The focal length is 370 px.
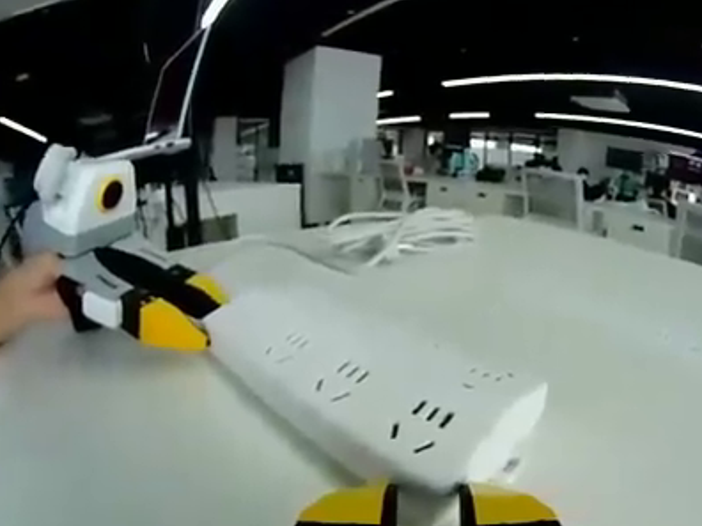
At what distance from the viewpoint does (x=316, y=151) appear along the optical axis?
14.980 feet

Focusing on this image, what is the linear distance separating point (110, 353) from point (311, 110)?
15.331 ft

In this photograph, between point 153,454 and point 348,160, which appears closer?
point 153,454

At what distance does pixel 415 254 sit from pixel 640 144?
5.192m

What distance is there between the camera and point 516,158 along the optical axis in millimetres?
4809

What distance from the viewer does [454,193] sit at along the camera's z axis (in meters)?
2.864

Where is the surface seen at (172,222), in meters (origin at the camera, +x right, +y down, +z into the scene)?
(-0.892, -0.228, 1.725)

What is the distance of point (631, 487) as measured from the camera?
0.113 metres

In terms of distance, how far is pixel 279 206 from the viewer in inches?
86.40

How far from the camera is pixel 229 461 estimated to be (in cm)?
15.3

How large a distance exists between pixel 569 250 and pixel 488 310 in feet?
1.193

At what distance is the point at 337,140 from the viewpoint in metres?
4.629

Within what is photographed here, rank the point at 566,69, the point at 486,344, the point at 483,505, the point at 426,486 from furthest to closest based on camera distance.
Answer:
1. the point at 566,69
2. the point at 486,344
3. the point at 426,486
4. the point at 483,505

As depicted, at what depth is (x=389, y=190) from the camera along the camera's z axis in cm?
365.7

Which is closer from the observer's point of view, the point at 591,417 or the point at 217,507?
the point at 217,507

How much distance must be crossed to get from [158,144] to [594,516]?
74.5cm

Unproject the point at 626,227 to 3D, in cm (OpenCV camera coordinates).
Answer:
(155.5, -27.1, 174.5)

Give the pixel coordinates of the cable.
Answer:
(396, 231)
